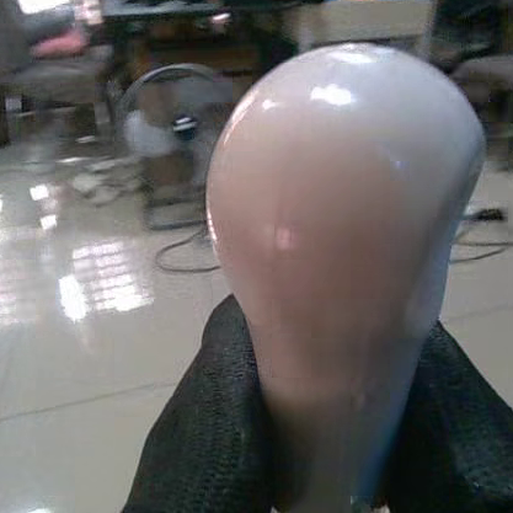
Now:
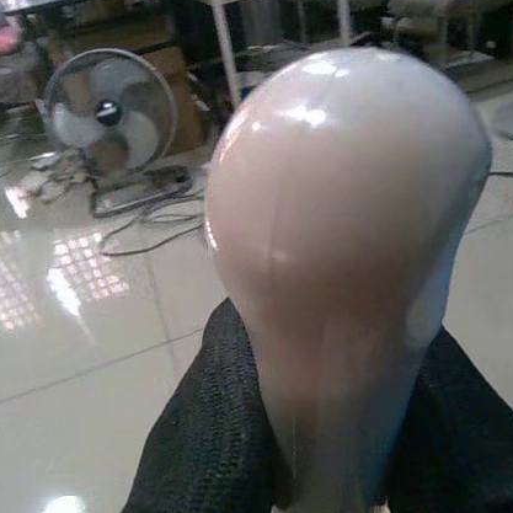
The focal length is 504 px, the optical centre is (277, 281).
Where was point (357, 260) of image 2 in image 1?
moved
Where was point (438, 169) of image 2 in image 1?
moved
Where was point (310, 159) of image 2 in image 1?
moved
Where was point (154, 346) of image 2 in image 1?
hidden
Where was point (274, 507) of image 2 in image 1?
on the gripper
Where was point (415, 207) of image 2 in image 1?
moved
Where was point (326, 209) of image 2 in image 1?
moved
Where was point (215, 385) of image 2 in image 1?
on the gripper
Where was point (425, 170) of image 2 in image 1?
moved
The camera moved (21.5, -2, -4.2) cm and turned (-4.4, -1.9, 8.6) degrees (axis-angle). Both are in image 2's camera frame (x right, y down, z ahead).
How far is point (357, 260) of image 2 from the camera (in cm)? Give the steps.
Match in image 1: it moved, so can't triangulate
Depth by eye: about 6.6 cm
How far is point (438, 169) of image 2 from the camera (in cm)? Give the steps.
Match in image 1: it moved, so can't triangulate
Depth by eye: about 6.8 cm
